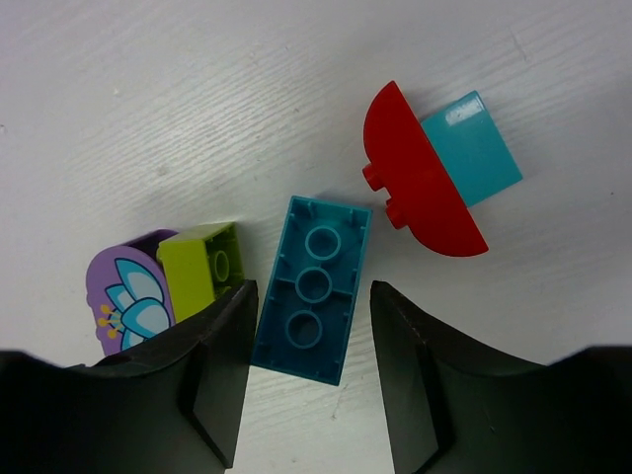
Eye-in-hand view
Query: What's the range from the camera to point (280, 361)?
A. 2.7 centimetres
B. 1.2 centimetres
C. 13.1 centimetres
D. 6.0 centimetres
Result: C. 13.1 centimetres
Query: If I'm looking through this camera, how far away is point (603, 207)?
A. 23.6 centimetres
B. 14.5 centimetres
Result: B. 14.5 centimetres
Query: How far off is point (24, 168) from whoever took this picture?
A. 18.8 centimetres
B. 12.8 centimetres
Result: A. 18.8 centimetres
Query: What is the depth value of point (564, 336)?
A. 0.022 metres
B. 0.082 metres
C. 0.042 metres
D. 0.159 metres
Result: D. 0.159 metres
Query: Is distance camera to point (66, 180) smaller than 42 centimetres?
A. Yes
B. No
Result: A. Yes
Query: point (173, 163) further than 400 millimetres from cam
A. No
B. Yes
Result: A. No
